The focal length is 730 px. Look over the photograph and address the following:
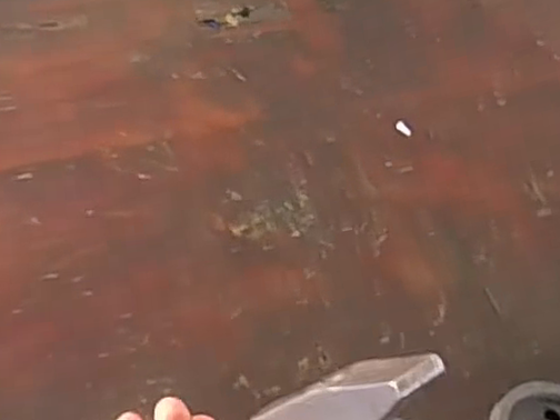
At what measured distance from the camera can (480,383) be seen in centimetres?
77.7

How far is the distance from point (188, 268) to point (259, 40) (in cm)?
38.2

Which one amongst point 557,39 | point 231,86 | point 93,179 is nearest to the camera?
point 93,179

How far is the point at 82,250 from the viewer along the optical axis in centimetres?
79.3

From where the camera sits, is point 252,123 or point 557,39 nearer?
point 252,123

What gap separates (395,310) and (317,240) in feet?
0.38

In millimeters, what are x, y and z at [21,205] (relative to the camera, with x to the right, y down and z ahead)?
(-294, -6, 812)

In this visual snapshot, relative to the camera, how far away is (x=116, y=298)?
0.76 metres

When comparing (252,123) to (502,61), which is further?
(502,61)

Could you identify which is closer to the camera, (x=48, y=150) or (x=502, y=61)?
(x=48, y=150)

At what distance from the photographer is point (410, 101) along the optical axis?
0.99 meters

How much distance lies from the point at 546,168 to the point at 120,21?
604 mm

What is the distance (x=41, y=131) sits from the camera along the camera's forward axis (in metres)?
0.87

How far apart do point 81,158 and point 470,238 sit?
1.538ft

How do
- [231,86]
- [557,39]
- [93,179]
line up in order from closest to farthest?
[93,179], [231,86], [557,39]

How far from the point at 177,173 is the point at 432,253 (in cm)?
30.8

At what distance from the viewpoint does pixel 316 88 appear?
985 mm

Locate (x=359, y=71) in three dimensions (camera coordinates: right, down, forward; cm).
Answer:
(10.8, -19.4, 101.1)

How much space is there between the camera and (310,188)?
2.913 ft

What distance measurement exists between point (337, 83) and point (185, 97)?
21.3 cm

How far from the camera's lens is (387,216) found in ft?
2.87

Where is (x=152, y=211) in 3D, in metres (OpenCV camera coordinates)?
(-0.147, 0.001, 0.829)

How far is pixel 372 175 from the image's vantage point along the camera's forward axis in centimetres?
91.2
